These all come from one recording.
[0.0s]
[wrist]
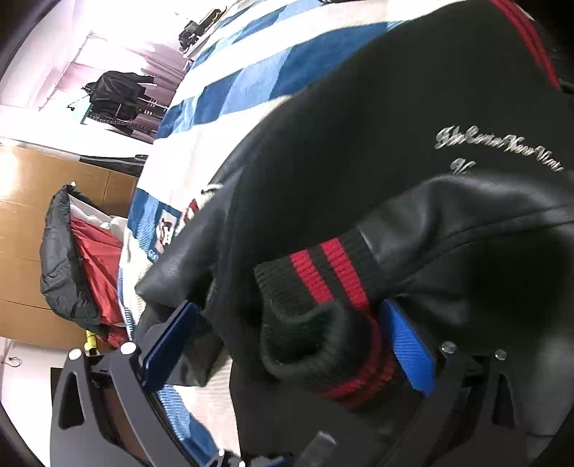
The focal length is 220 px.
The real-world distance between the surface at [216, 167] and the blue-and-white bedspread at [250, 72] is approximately 20.9 cm.
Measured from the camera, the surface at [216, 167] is 31.9 cm away.
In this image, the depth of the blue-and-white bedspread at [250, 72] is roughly 32.6 cm.
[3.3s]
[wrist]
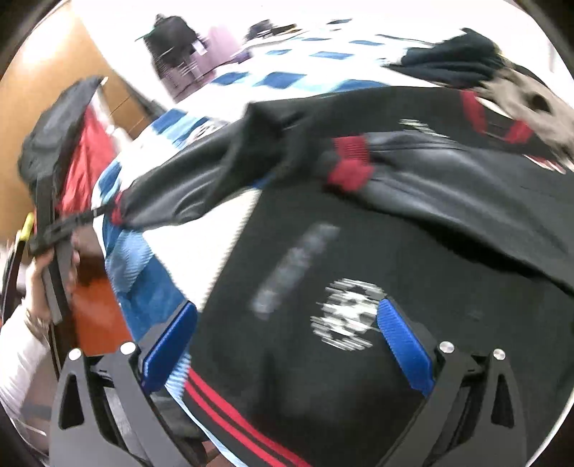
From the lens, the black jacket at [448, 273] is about 15.9 cm away.
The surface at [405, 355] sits 7.4 cm from the camera.
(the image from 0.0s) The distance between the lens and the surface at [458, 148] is 11.7 cm.
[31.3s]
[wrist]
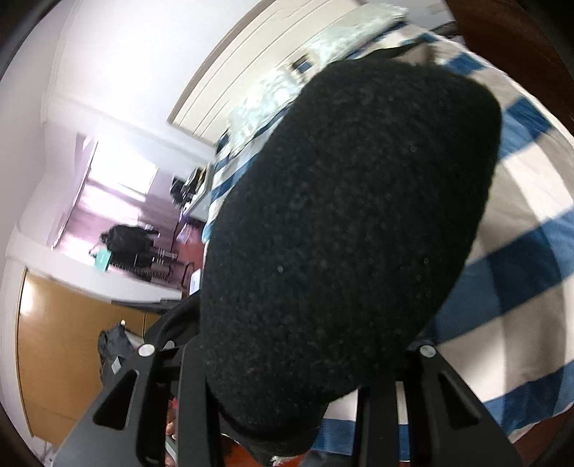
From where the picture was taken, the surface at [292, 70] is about 111.8 cm away.
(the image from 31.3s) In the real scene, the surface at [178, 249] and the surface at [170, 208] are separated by 94.7 cm, point to point.
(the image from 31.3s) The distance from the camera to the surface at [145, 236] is 233.8 cm.
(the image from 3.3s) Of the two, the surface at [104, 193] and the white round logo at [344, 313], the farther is the surface at [104, 193].
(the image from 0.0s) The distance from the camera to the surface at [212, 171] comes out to 32.5 cm.
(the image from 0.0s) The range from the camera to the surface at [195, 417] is 25.2 cm.
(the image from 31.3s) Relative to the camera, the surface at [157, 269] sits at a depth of 251.0 cm.
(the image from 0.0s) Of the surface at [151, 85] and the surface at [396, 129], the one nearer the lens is the surface at [396, 129].
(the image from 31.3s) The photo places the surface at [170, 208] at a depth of 384.9 cm.
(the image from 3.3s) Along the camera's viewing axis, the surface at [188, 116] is 55.3 cm out.
